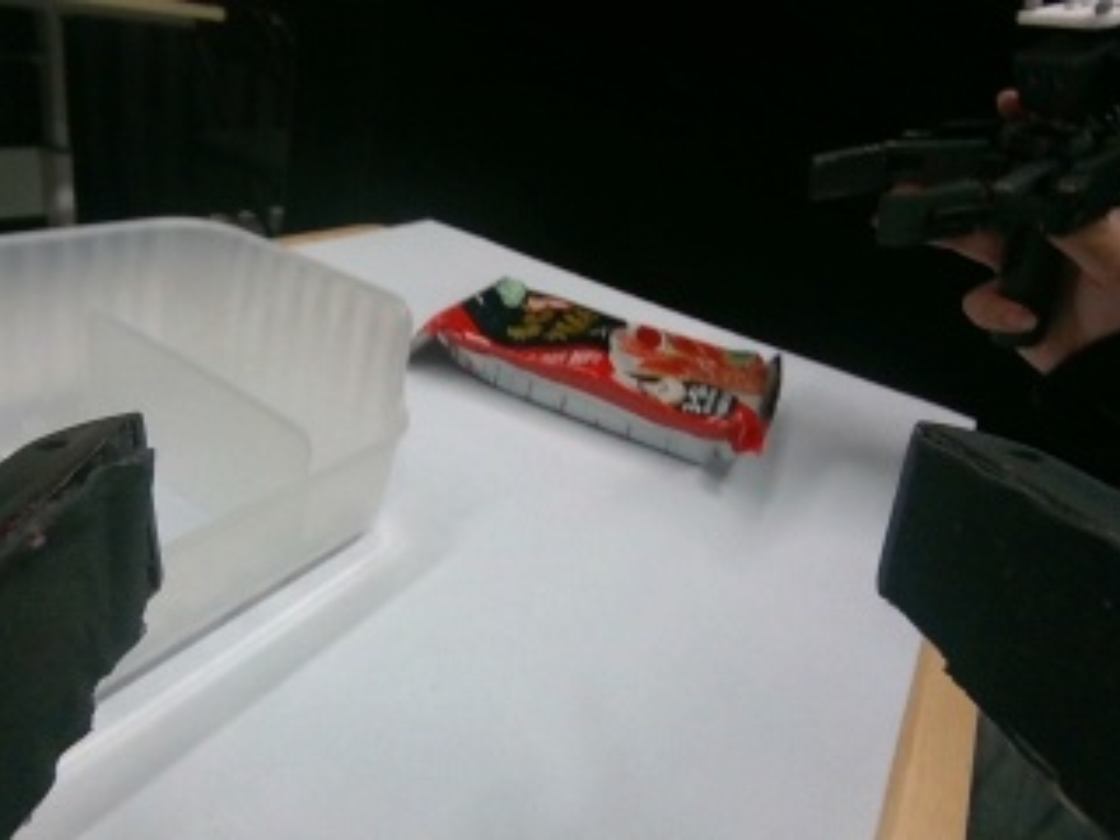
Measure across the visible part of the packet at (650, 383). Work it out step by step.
Actual size ≈ 19.9 cm
Opposite edges: (430, 319), (770, 419)
Size in the image = √((770 - 430)² + (419 - 319)²) = 354 px
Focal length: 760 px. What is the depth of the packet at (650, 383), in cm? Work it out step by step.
Distance = focal length × actual size / size in the image = 760 × 19.9 / 354 = 42.7 cm
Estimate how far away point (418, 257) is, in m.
0.657
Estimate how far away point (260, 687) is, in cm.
23.8
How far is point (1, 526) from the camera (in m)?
0.064
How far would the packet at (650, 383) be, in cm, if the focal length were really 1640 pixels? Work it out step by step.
Distance = focal length × actual size / size in the image = 1640 × 19.9 / 354 = 92.2 cm
